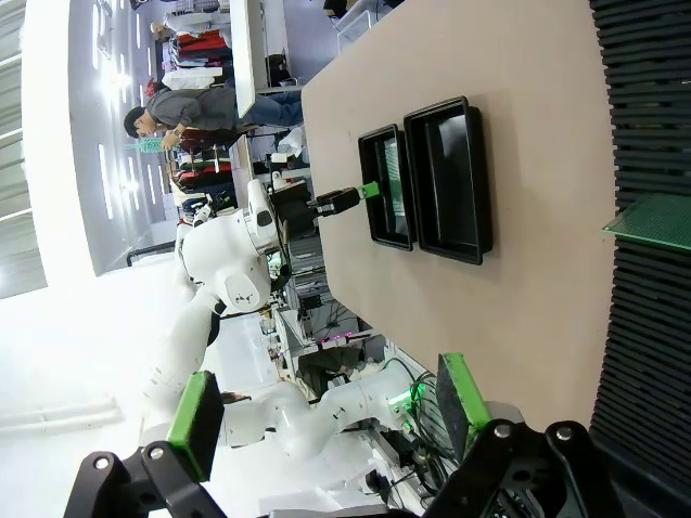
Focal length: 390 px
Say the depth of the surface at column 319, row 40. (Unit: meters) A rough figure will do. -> 3.12m
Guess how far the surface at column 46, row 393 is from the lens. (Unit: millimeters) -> 3310mm
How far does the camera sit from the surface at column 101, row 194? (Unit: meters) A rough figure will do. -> 4.00m
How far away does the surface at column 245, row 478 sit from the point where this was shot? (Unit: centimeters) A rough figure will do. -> 297cm
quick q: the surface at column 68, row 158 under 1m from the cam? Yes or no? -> no
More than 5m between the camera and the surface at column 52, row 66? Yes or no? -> no
